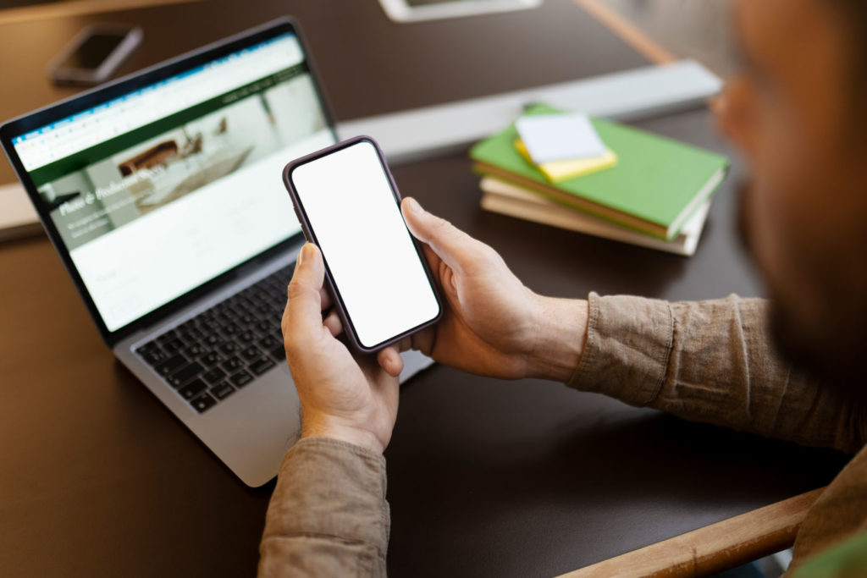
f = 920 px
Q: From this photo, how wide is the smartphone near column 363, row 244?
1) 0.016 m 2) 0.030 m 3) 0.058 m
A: 3) 0.058 m
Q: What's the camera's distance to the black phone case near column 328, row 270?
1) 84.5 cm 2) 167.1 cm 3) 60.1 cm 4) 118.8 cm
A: 3) 60.1 cm
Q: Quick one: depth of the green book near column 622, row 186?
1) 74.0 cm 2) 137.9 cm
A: 1) 74.0 cm
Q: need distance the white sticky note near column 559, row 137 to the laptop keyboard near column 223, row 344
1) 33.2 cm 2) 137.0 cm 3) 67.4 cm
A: 1) 33.2 cm
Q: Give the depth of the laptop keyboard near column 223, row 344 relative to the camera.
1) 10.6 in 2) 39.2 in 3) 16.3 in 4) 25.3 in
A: 4) 25.3 in
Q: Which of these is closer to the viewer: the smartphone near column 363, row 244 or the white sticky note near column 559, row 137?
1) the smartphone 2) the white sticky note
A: 1) the smartphone
